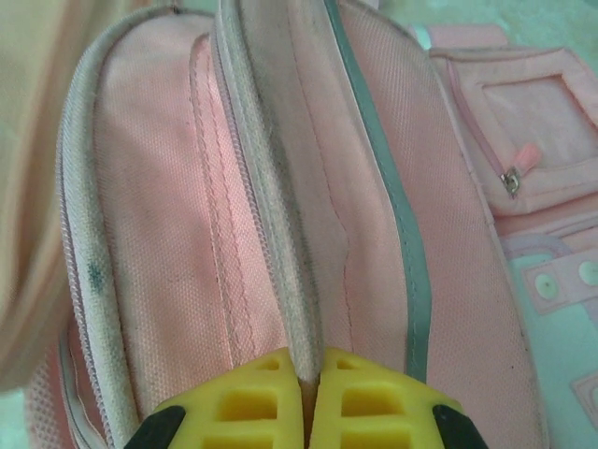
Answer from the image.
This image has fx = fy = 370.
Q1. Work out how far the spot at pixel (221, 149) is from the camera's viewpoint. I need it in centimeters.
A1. It's about 11 cm away.

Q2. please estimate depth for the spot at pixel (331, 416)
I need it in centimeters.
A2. 6 cm.

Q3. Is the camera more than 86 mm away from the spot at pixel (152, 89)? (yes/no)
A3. Yes

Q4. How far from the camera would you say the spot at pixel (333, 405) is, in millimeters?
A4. It's about 65 mm away.

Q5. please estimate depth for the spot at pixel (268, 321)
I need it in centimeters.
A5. Looks like 10 cm.

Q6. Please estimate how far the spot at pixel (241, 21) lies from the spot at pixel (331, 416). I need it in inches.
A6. Looks like 4 in.

